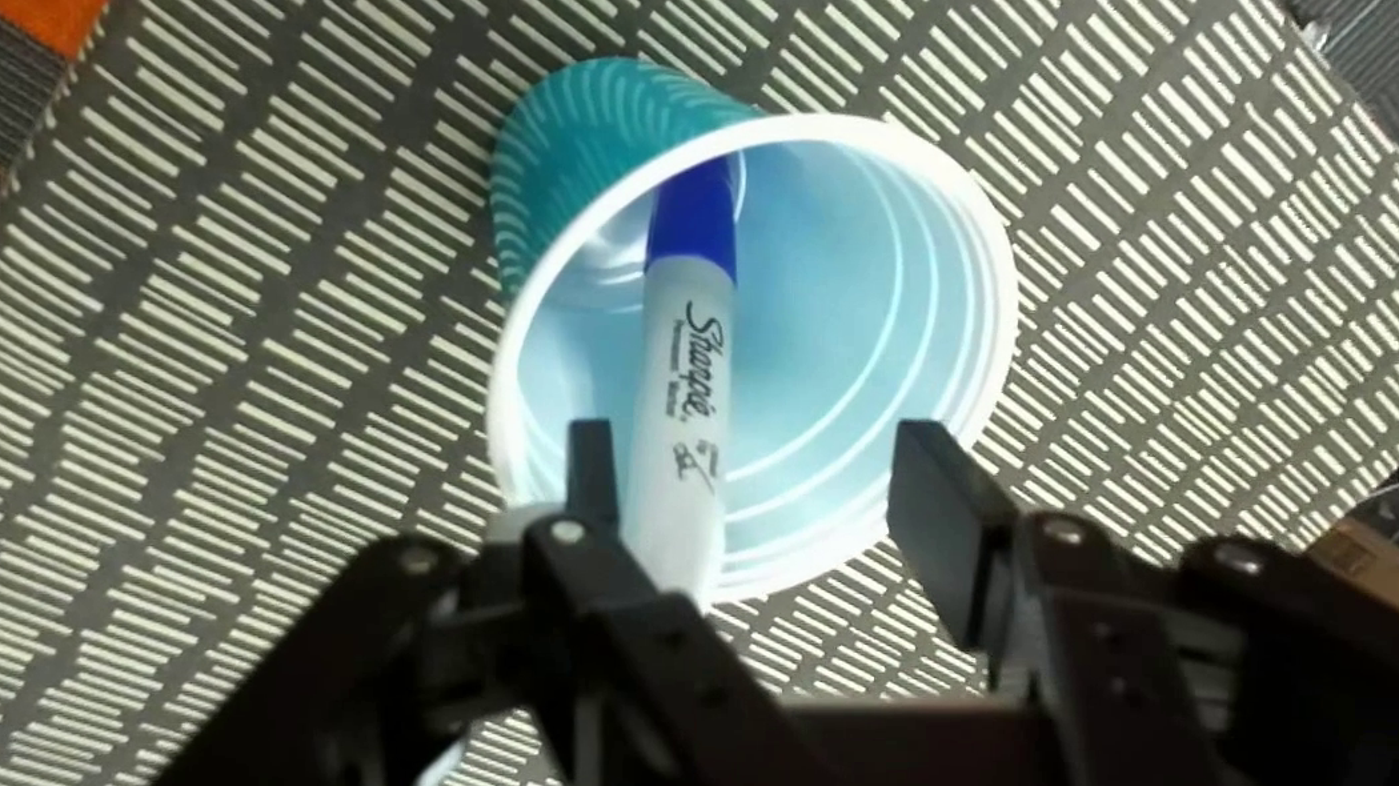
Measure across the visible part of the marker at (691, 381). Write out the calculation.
Real size ≈ 1.8 cm
Edges: (640, 379), (730, 384)
Size in the image = sqrt((730 - 640)^2 + (384 - 379)^2) = 90 px
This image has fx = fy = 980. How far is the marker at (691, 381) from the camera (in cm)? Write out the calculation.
Distance from the camera = focal length * real size / size in the image = 980 * 1.8 / 90 = 19.6 cm
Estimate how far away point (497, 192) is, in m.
0.244
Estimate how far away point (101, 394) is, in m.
0.270
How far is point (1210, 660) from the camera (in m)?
0.115
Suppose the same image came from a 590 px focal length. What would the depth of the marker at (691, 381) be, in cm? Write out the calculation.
Distance from the camera = focal length * real size / size in the image = 590 * 1.8 / 90 = 11.8 cm
